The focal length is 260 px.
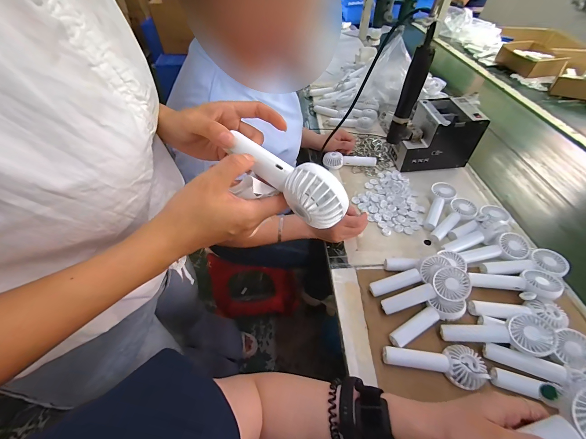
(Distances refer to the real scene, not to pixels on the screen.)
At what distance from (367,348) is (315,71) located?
1.725 ft

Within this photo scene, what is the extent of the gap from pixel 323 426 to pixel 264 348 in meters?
0.869

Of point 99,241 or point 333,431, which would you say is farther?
point 333,431

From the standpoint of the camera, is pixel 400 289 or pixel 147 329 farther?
pixel 400 289

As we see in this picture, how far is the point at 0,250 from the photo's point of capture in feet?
0.527

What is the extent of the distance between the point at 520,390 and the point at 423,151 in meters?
0.513

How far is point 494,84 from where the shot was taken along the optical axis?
1.058m

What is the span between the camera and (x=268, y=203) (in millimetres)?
230

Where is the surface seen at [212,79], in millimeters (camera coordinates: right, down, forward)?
(-131, -229, 421)

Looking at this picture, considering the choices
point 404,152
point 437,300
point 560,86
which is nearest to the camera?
point 437,300

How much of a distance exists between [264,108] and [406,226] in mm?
439

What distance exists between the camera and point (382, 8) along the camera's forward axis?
1025 mm

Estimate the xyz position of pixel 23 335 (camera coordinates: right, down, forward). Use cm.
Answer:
(-16.4, 7.1, 15.7)

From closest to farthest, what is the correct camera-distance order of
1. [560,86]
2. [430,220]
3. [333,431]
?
[333,431], [430,220], [560,86]

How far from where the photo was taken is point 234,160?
21.5 cm

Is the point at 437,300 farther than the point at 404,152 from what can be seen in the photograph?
No

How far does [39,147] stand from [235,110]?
17.8 cm

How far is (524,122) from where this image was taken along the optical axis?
89.9cm

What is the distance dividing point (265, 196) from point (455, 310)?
1.264 ft

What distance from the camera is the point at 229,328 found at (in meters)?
1.013

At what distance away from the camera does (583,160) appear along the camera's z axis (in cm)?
73.2

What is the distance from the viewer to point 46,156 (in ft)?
0.473

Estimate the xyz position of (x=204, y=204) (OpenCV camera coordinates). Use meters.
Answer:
(-0.072, -0.012, 0.207)
